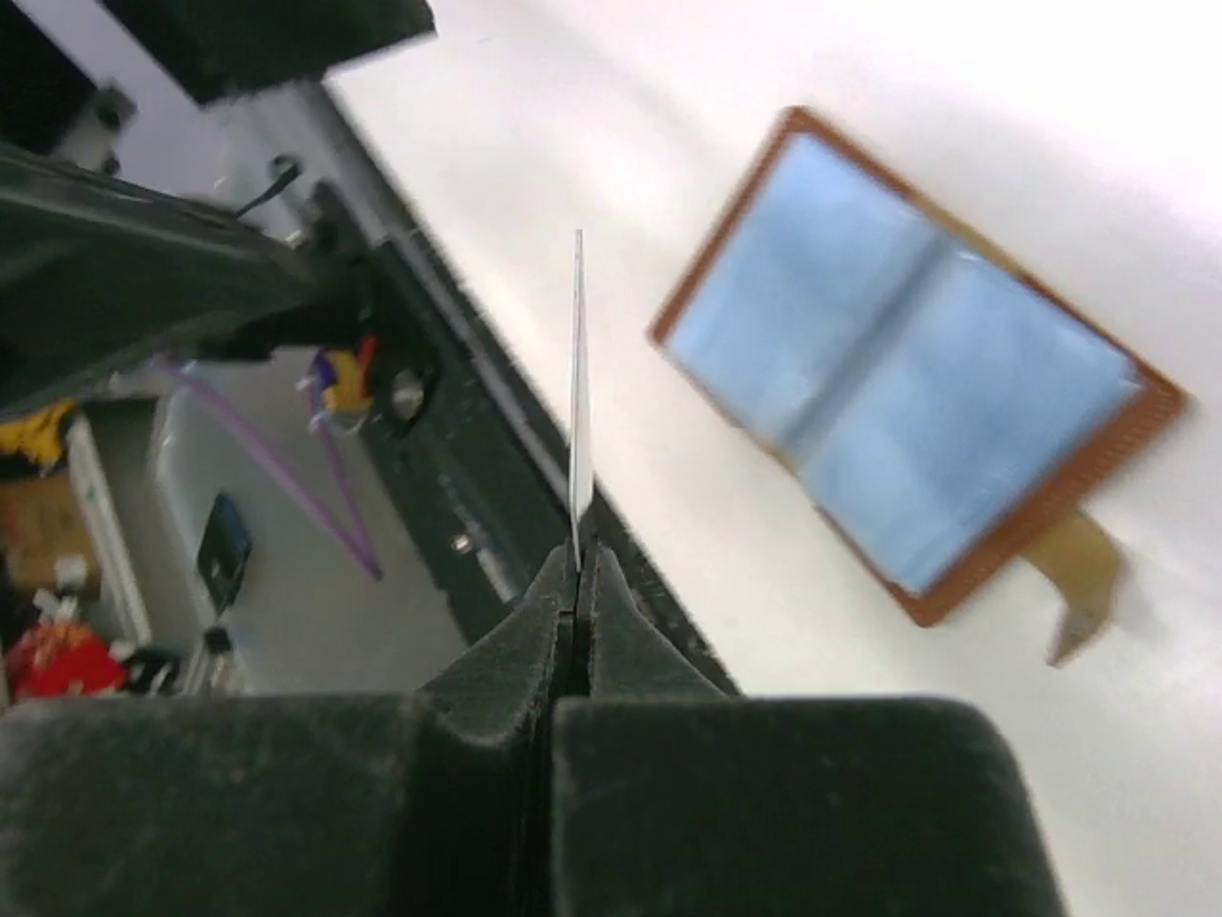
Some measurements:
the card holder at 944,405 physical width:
9.8 cm
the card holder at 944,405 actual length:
15.2 cm
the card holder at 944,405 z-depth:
23.3 cm
